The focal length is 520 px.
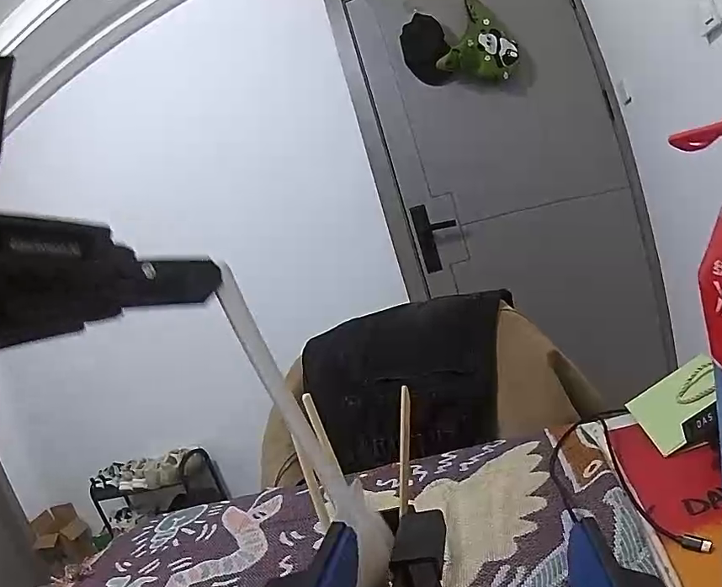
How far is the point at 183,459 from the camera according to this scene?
6.307 feet

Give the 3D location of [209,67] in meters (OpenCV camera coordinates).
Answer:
(-0.638, -0.926, 1.902)

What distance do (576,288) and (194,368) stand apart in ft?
4.935

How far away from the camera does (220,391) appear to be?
2.031 meters

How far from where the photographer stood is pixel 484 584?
329 millimetres

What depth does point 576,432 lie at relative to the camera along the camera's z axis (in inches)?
20.60

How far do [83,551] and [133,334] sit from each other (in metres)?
1.259

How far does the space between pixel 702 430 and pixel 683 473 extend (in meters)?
0.056

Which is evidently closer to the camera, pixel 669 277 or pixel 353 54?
pixel 669 277

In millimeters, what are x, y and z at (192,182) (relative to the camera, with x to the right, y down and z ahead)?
(-677, -458, 1964)

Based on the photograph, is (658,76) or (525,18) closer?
(658,76)

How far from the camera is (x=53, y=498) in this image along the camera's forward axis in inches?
93.89

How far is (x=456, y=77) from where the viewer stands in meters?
1.702

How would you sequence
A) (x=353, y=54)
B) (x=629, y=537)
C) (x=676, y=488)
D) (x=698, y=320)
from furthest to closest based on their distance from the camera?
(x=353, y=54)
(x=698, y=320)
(x=676, y=488)
(x=629, y=537)

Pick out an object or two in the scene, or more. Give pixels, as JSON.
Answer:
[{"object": "white spoon", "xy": [280, 400]}]

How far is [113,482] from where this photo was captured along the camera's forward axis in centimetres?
198.8

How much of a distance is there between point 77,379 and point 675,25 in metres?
2.618

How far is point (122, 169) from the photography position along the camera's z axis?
203.0 centimetres
